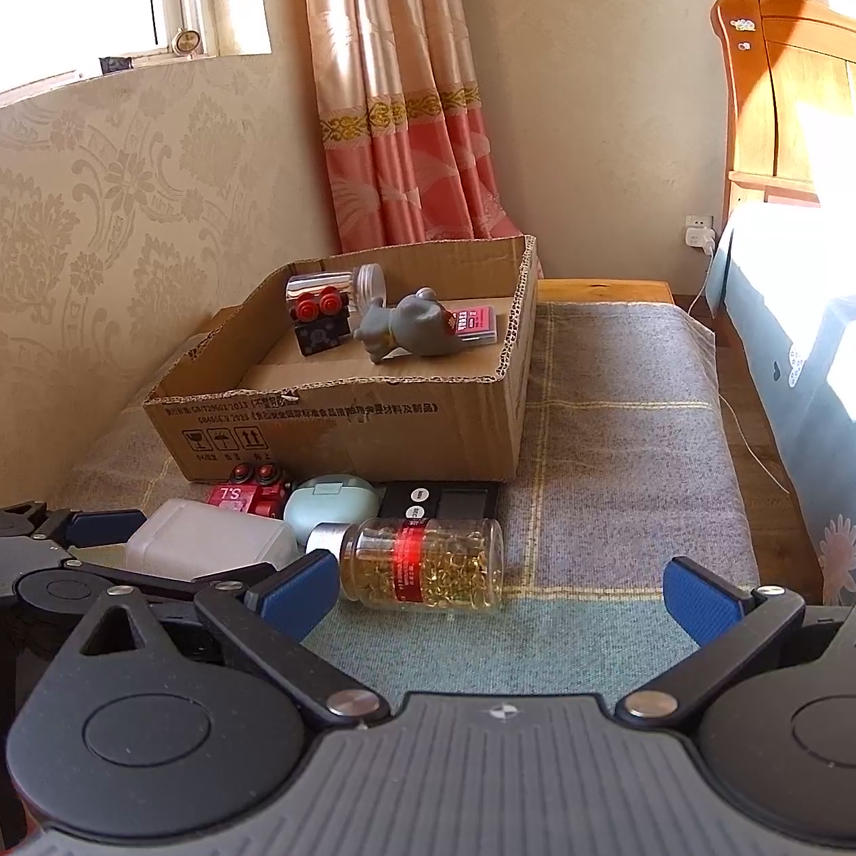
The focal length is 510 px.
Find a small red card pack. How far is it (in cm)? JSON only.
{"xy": [477, 320], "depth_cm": 41.1}
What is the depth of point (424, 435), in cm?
27.8
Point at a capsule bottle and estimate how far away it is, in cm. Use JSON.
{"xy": [426, 565], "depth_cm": 21.8}
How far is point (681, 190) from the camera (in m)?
1.309
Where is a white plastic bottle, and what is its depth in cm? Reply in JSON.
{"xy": [209, 542], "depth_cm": 22.4}
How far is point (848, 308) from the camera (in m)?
0.669
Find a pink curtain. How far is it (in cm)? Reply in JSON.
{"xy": [399, 124], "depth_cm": 80.3}
